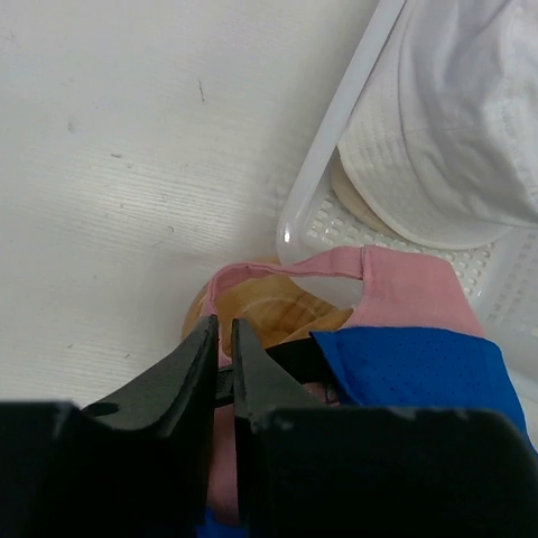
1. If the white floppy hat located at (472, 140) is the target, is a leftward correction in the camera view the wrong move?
yes
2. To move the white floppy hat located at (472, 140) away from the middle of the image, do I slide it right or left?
right
